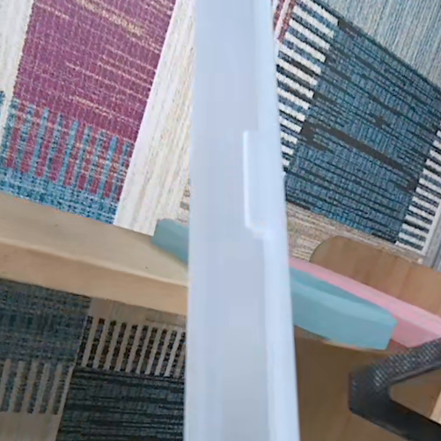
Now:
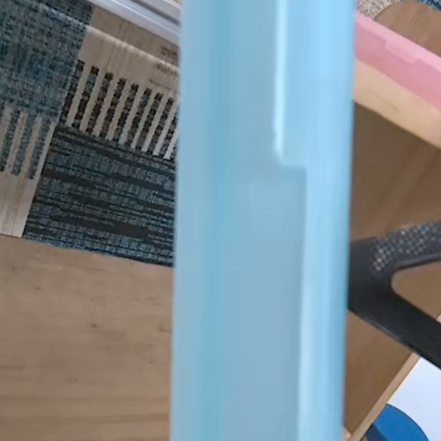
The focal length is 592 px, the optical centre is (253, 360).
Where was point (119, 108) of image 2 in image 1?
[123, 345]
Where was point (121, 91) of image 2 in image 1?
[124, 332]
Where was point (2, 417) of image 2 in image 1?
out of view
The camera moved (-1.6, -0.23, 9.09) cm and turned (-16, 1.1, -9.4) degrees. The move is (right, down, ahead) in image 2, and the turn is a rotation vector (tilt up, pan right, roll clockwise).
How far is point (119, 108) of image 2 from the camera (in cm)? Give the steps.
Match in image 1: (123, 345)
Lens distortion: small, but non-square pixels can throw off triangulation
Depth ≈ 60.2 cm
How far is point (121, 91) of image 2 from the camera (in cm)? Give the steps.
Match in image 1: (124, 332)
Lens distortion: small, but non-square pixels can throw off triangulation
Depth ≈ 59.0 cm
